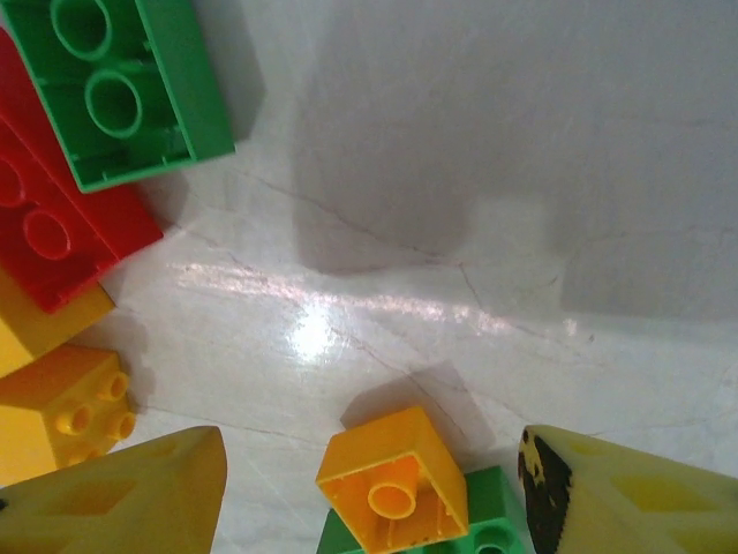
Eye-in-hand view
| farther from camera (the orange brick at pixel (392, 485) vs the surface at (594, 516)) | the orange brick at pixel (392, 485) |
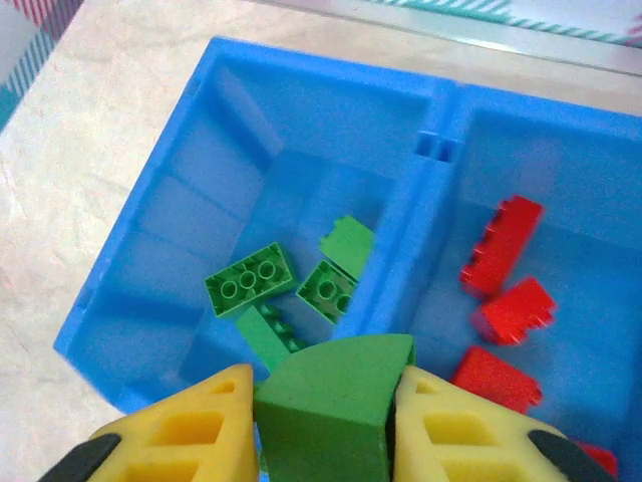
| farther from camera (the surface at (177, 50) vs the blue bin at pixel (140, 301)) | the surface at (177, 50) |
